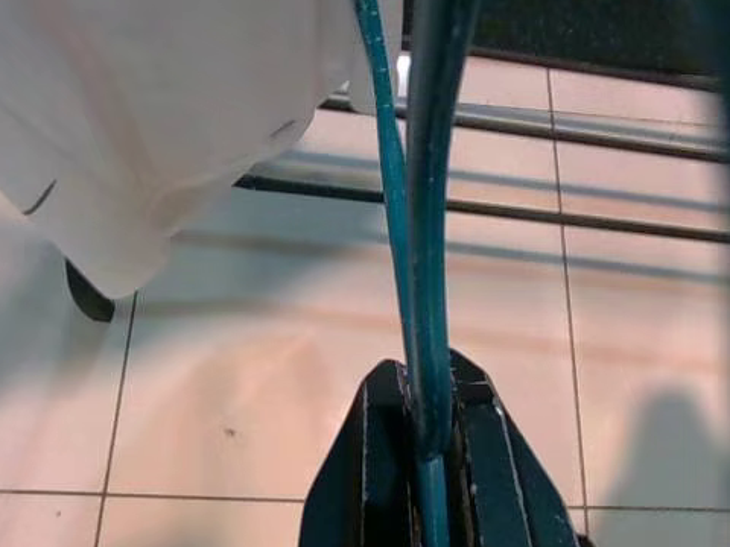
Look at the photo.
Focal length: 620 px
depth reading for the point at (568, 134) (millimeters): 870
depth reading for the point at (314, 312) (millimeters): 777
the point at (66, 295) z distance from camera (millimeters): 747
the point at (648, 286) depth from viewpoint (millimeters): 825
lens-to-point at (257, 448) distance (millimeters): 714
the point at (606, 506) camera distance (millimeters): 748
